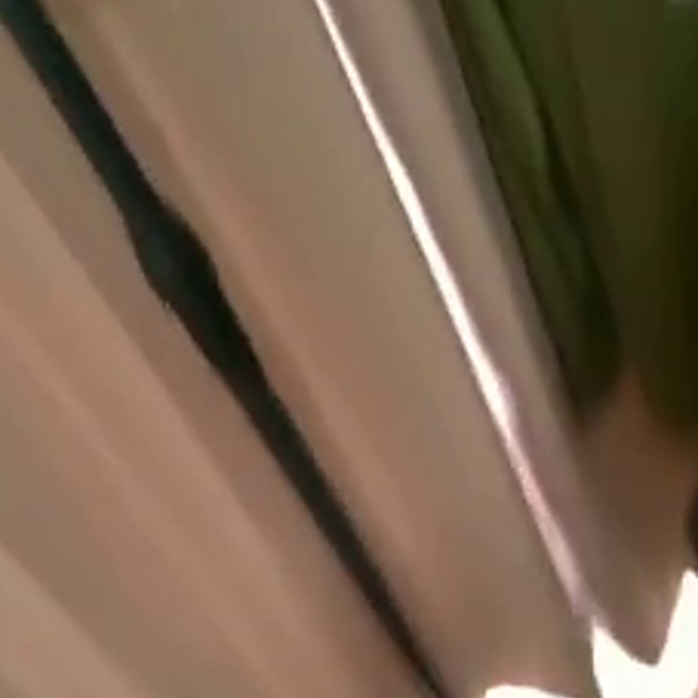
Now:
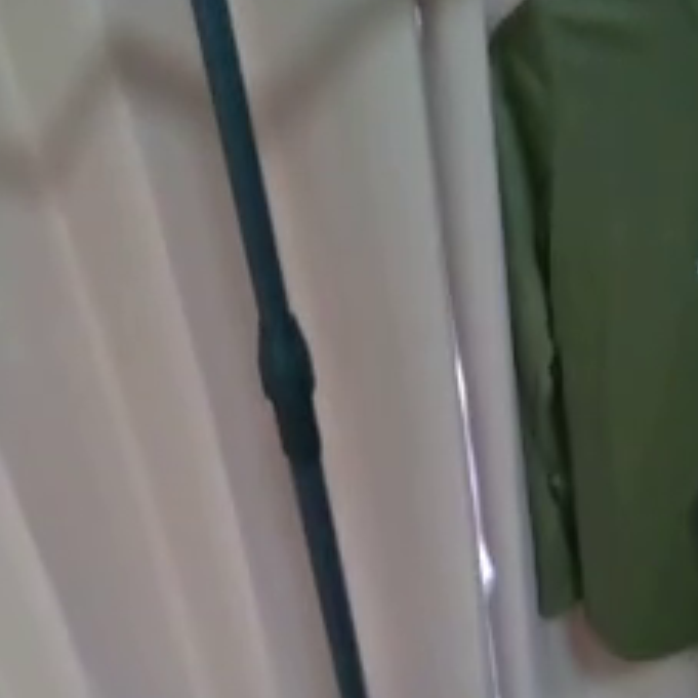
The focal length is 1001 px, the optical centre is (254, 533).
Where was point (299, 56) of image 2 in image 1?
out of view
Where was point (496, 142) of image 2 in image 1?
out of view
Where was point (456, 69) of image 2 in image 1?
out of view
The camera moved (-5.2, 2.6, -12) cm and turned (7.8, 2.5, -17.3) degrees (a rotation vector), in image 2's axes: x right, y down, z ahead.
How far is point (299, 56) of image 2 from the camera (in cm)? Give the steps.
In image 1: out of view, so can't triangulate
Depth ≈ 63.1 cm
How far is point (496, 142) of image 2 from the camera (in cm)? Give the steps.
In image 1: out of view, so can't triangulate
Depth ≈ 66.2 cm
